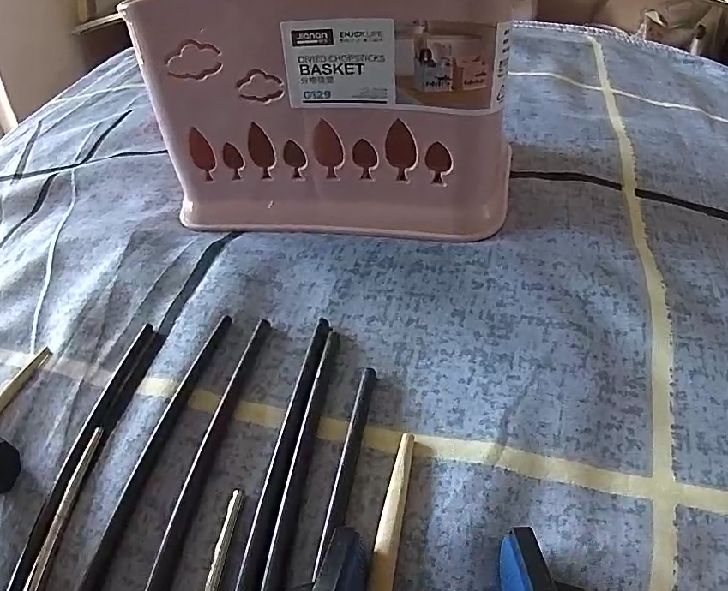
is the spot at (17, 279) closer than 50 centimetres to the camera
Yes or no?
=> Yes.
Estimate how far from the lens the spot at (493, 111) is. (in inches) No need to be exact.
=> 7 inches.
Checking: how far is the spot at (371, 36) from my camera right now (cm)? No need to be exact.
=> 16 centimetres.
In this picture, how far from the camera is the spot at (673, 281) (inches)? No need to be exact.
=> 7 inches.
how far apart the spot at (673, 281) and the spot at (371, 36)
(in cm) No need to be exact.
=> 14 centimetres.
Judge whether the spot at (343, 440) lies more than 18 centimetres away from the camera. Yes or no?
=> No.
